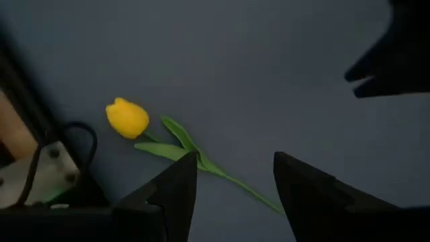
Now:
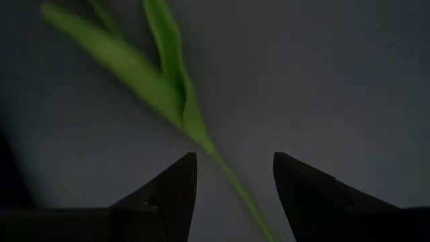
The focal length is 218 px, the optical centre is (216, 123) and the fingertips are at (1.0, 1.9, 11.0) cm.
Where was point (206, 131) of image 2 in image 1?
[216, 166]
